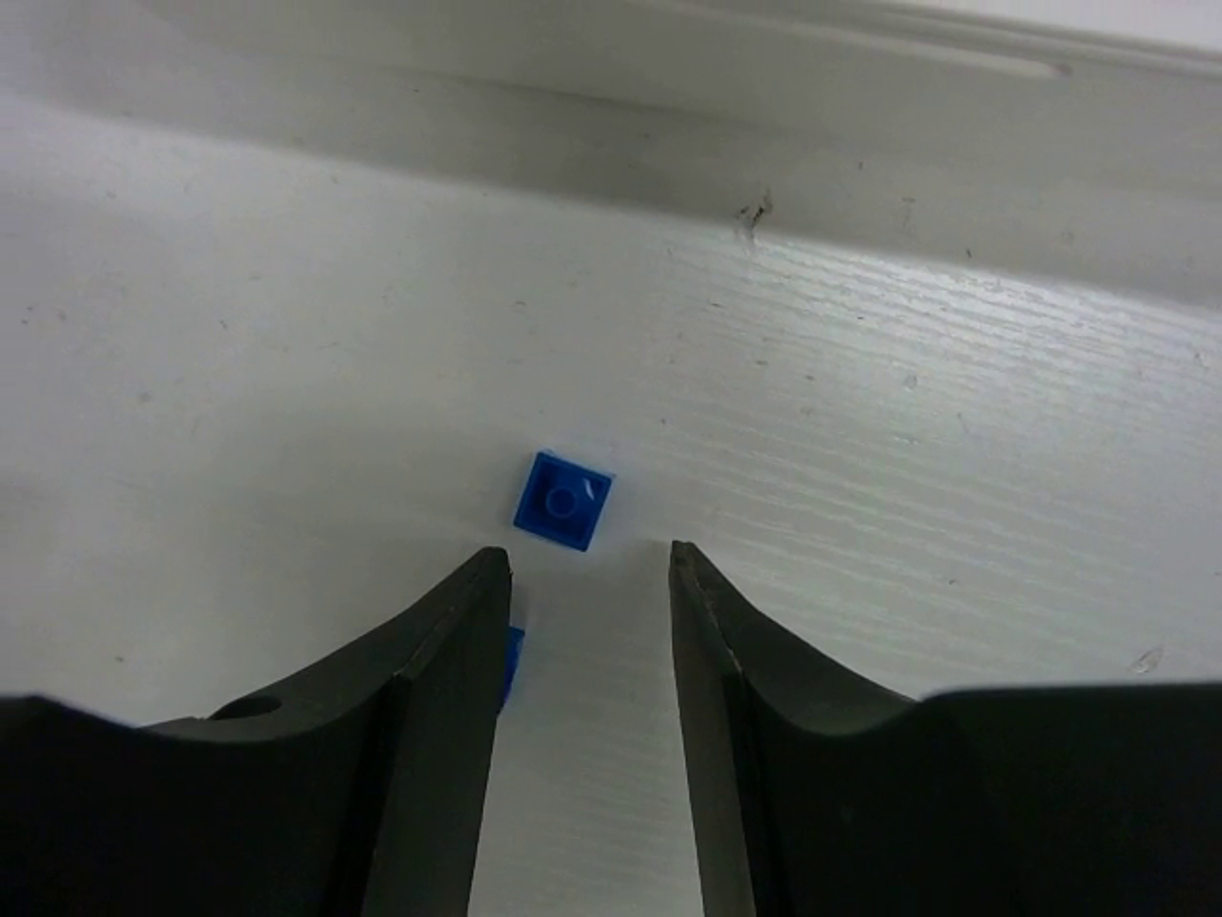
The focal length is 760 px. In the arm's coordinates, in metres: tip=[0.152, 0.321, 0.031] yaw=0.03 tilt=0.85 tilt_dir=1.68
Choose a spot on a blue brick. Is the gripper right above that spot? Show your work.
Blue brick: pixel (566, 495)
Spot straight below the gripper: (593, 555)
Gap right in the image ≈ -0.006 m
Gap up in the image ≈ 0.013 m
Image right, in the arm's axes = (cos(yaw), sin(yaw)) = (cos(0.03), sin(0.03)) = (1.000, 0.030)
Image up, in the arm's axes = (-sin(yaw), cos(yaw)) = (-0.030, 1.000)
Move = gap right × image right + gap up × image up = -0.006 × (1.000, 0.030) + 0.013 × (-0.030, 1.000) = (-0.006, 0.013) m
New position = tip + move = (0.152, 0.321) + (-0.006, 0.013) = (0.146, 0.334) m
Length of the move = √((-0.006)² + 0.013²) = 0.014 m
Lined up (within 0.02 m)? 0.014 < 0.02, so yes
